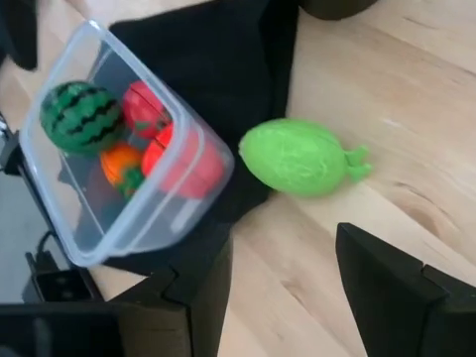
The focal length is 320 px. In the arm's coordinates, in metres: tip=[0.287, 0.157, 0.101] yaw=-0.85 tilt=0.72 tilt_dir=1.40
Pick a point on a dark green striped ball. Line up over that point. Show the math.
Dark green striped ball: pixel (81, 117)
Where the gripper would land: (363, 238)
Gap right in the image ≈ -0.181 m
Gap up in the image ≈ 0.088 m
Image right, in the arm's axes = (cos(yaw), sin(yaw)) = (cos(-0.85), sin(-0.85)) = (0.660, -0.751)
Image up, in the arm's axes = (-sin(yaw), cos(yaw)) = (0.751, 0.660)
Move = gap right × image right + gap up × image up = -0.181 × (0.660, -0.751) + 0.088 × (0.751, 0.660) = (-0.053, 0.194) m
New position = tip + move = (0.287, 0.157) + (-0.053, 0.194) = (0.234, 0.351) m
Length of the move = √((-0.053)² + 0.194²) = 0.201 m
Lined up to begin with (within 0.02 m)? 0.201 ≥ 0.02, so no
